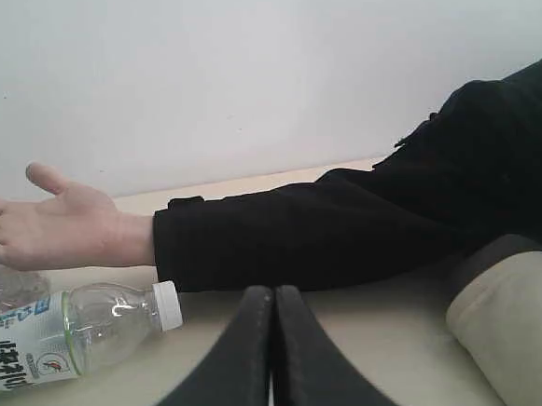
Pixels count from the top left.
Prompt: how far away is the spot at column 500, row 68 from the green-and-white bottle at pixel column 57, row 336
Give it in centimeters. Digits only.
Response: 70.1

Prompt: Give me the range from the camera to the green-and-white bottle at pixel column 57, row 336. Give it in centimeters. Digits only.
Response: 34.5

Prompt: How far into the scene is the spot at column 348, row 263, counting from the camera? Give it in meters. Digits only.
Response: 0.393

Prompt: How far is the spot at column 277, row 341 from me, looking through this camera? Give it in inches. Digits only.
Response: 3.8

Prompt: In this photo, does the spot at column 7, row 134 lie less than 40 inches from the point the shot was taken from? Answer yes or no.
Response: Yes.

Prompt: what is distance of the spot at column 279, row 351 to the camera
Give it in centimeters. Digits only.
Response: 9.4

